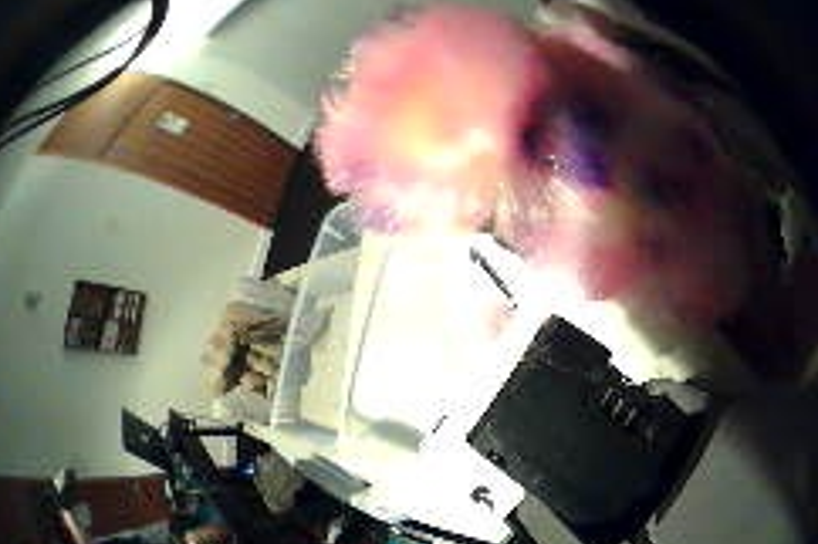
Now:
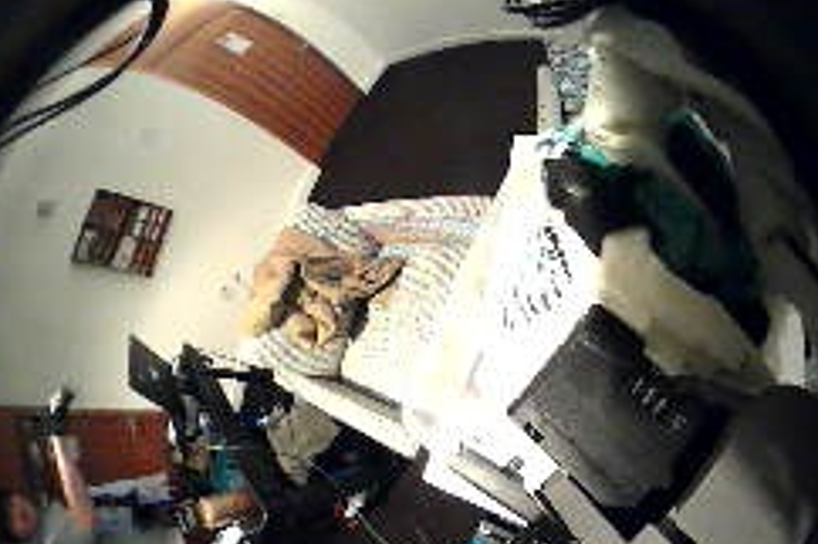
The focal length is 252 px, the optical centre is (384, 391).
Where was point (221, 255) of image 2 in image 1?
[192, 330]
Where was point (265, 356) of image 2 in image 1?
[230, 412]
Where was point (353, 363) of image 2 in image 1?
[311, 408]
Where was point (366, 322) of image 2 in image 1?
[312, 370]
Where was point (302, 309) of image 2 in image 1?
[251, 368]
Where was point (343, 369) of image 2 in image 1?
[302, 415]
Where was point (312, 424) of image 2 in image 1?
[285, 466]
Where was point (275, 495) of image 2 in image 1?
[246, 524]
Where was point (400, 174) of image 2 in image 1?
hidden
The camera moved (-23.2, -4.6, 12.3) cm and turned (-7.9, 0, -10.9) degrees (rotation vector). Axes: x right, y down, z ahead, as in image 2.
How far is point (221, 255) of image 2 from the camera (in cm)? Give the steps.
Match in image 1: (192, 330)
Lens distortion: too large to triangulate
Depth: about 179.3 cm
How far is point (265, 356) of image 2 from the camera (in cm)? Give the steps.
Match in image 1: (230, 412)
Lens distortion: too large to triangulate
Depth: about 85.9 cm
